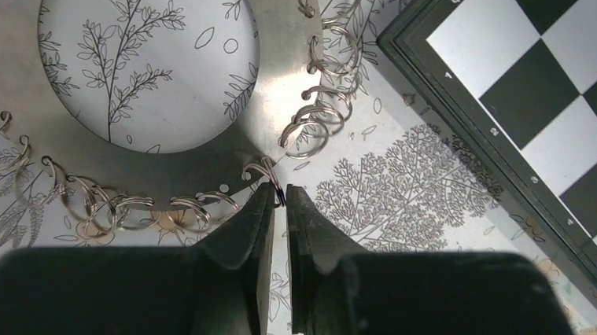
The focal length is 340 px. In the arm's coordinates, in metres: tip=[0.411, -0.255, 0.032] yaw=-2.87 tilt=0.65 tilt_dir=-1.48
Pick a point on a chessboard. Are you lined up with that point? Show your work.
Chessboard: pixel (536, 76)
Where the gripper would land if it went straight down: (279, 181)
Gap right in the picture ≈ 0.109 m
Gap up in the picture ≈ 0.051 m
Picture right, in the arm's axes = (cos(yaw), sin(yaw)) = (cos(-2.87), sin(-2.87)) = (-0.963, -0.268)
Picture up, in the arm's axes = (-sin(yaw), cos(yaw)) = (0.268, -0.963)
Move = gap right · picture right + gap up · picture up = 0.109 · (-0.963, -0.268) + 0.051 · (0.268, -0.963) = (-0.091, -0.078) m
Target = tip + move = (0.411, -0.255) + (-0.091, -0.078) = (0.320, -0.333) m
Distance to move = √((-0.091)² + (-0.078)²) = 0.120 m
Lined up (within 0.02 m)? 0.120 ≥ 0.02, so no
